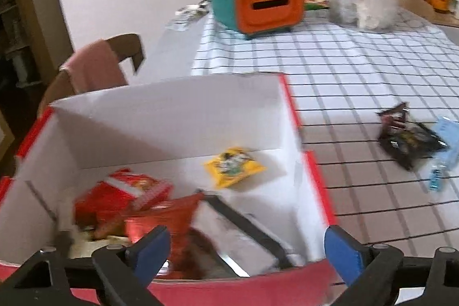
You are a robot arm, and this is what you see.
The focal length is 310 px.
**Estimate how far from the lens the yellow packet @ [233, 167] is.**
The camera is 33.3 cm from the yellow packet @ [233, 167].

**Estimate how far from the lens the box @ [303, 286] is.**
The camera is 18.6 cm from the box @ [303, 286].

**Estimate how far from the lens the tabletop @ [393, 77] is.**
The camera is 51.2 cm from the tabletop @ [393, 77].

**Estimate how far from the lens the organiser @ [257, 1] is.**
The camera is 59.8 cm from the organiser @ [257, 1].

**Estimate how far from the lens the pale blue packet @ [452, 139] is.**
The camera is 35.3 cm from the pale blue packet @ [452, 139].

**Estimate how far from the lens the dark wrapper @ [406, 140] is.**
The camera is 34.2 cm from the dark wrapper @ [406, 140].

